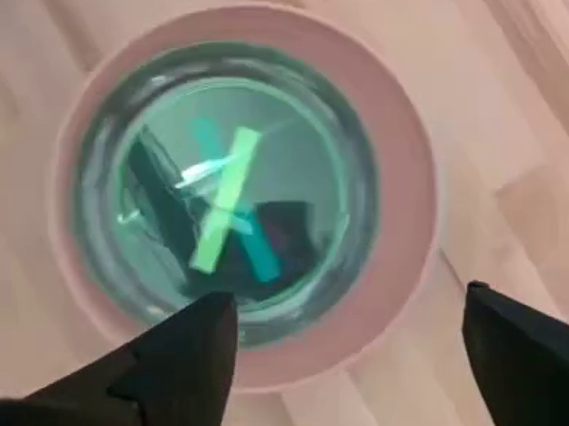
**Question:** The stacked plates located at (245, 194) closer than 300mm to the fingertips? (Y/N)
**Answer:** Y

